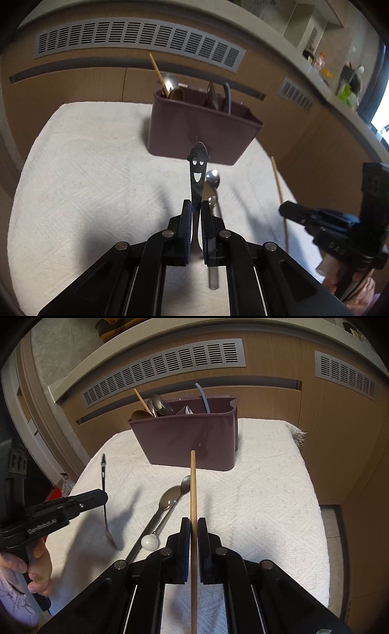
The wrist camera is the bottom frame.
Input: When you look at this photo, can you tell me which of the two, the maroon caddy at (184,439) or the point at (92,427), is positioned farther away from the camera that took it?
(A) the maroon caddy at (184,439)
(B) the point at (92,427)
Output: B
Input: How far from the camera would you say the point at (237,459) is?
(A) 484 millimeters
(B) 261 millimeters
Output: B
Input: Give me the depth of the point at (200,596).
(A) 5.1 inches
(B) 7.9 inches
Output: A
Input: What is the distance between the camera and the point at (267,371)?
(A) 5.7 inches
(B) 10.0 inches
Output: B
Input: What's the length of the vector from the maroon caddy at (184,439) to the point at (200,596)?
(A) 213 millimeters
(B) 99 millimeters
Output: A
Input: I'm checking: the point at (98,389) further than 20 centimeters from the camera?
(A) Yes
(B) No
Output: A
